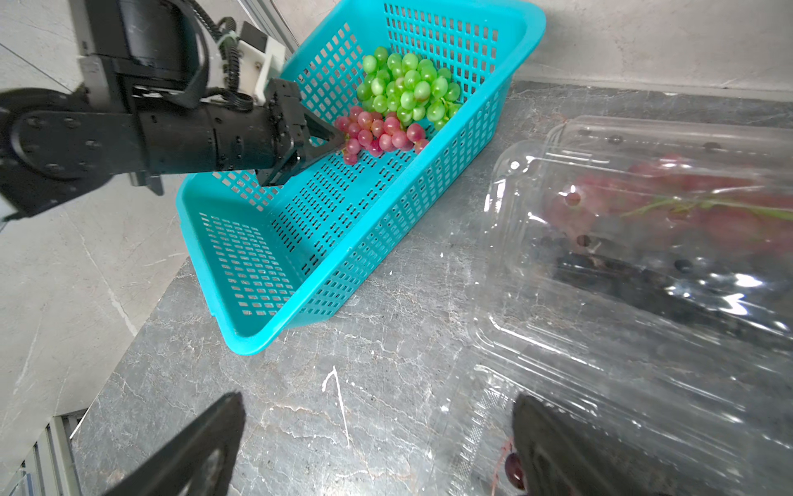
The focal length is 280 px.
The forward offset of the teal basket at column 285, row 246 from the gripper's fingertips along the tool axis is 10.8 inches.
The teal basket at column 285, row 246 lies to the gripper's left.
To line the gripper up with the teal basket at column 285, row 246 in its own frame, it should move 5.2 inches left and 3.1 inches down.
